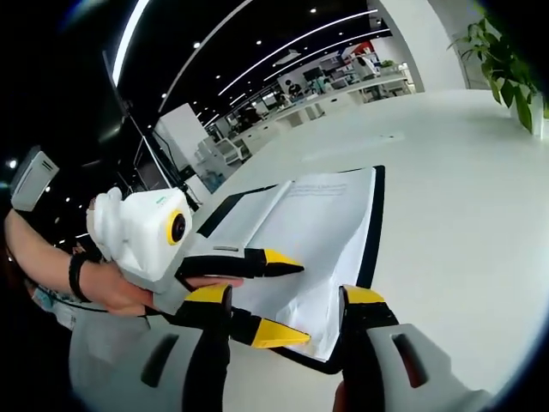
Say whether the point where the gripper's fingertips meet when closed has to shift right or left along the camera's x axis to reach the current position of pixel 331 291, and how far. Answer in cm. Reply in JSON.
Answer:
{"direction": "right", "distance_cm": 4.3}

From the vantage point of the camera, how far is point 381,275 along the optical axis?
0.152 meters

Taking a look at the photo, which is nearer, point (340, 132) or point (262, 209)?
point (262, 209)

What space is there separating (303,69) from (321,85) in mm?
790

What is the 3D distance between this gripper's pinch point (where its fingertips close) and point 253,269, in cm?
6.6

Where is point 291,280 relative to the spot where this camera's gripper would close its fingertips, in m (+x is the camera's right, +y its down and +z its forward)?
(0.007, 0.017, 0.067)

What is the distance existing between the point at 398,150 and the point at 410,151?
0.028 metres

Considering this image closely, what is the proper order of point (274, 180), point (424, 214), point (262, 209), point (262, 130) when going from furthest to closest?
point (262, 130) → point (274, 180) → point (262, 209) → point (424, 214)

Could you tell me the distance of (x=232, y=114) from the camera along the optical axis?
4.807 meters

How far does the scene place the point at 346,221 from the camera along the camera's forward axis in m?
0.225

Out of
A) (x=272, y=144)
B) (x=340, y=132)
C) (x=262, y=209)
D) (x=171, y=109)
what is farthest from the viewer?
(x=171, y=109)

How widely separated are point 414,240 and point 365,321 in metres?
0.142

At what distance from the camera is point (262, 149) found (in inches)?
38.73

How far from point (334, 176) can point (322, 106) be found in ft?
7.194

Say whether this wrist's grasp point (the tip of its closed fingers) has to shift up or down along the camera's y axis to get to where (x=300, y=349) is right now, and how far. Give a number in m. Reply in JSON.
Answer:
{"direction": "down", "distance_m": 0.061}

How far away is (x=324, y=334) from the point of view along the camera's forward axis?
12.7 cm

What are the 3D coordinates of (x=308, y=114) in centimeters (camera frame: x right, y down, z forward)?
(52.0, -183.9, 313.4)

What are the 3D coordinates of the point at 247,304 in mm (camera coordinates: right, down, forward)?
(-40, 113, 193)

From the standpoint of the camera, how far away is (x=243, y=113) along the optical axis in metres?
4.646

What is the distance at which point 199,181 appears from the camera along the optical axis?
1988mm

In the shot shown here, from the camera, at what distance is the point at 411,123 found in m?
0.362

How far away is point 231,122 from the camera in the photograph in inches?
190.29

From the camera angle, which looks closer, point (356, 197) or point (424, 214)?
point (424, 214)

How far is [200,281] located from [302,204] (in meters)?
0.199

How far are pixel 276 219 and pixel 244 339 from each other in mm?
213

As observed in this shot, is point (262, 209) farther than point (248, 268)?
Yes

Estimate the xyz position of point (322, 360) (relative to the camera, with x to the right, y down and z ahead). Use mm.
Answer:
(35, 129, 112)
